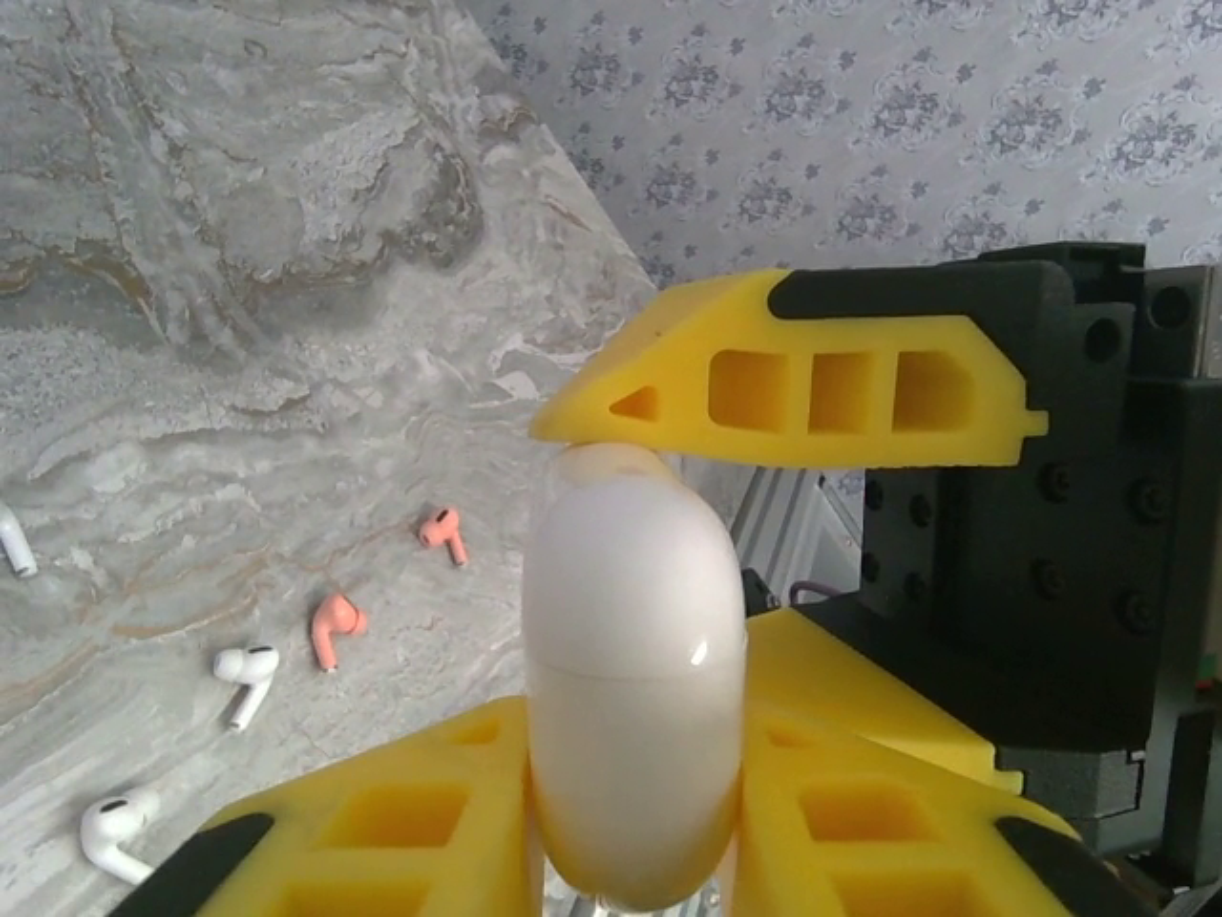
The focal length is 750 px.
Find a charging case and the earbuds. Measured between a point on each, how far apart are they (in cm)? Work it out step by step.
Charging case: at (631, 707), depth ≈ 6.4 cm
Earbuds: at (247, 673), depth ≈ 28.5 cm
Gap across the image ≈ 15.6 cm
Depth gap = 28.5 - 6.4 = 22.1 cm
Straight-line distance = sqrt(gap across the image^2 + depth gap^2) = sqrt(15.6^2 + 22.1^2) = 27.1 cm
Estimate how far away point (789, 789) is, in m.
0.067
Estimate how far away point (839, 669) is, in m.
0.126
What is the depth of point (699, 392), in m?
0.098
